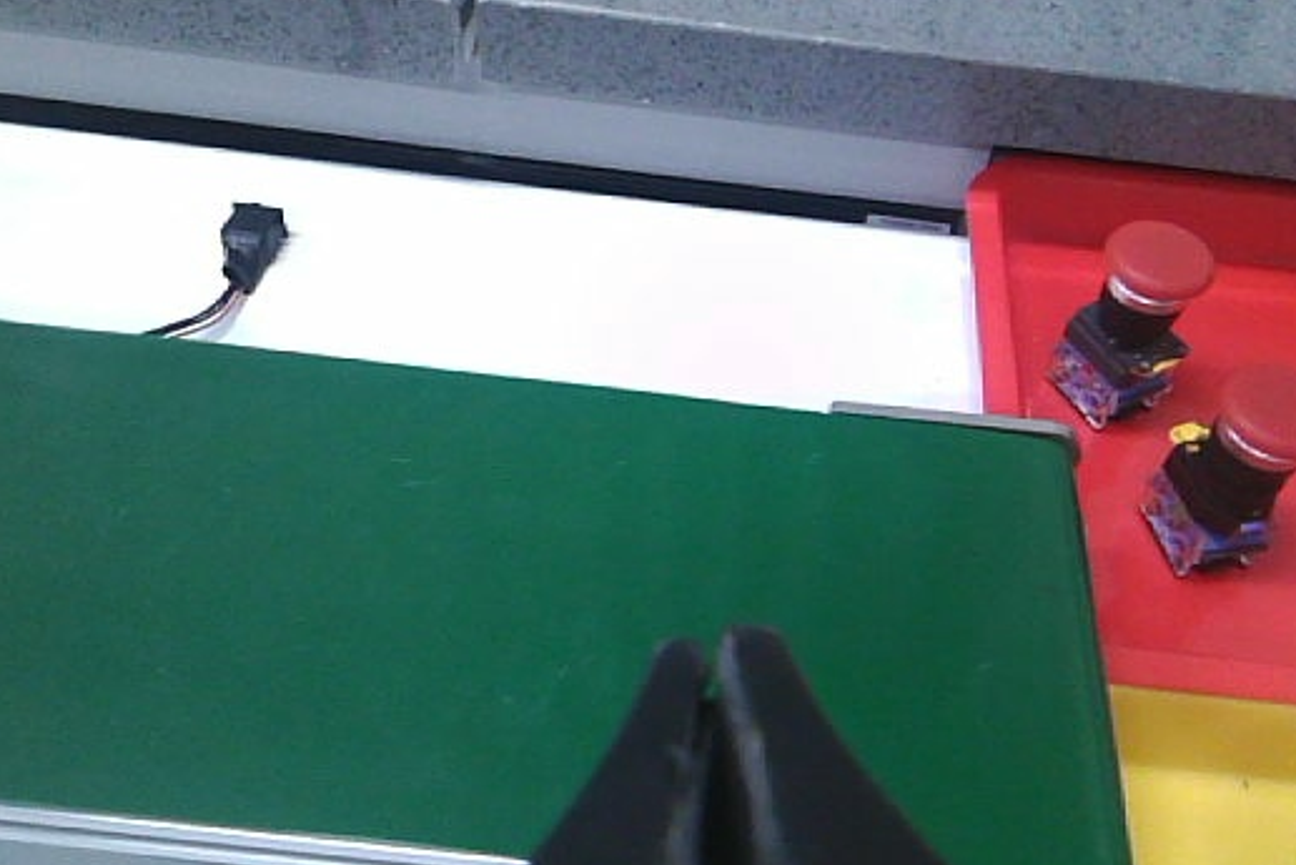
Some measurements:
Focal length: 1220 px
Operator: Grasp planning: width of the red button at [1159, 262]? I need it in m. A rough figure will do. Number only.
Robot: 0.04
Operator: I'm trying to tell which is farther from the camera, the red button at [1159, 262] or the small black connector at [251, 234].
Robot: small black connector
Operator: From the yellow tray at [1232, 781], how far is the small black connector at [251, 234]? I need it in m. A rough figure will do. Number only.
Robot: 0.42
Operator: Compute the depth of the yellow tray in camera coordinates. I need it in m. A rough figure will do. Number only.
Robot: 0.38
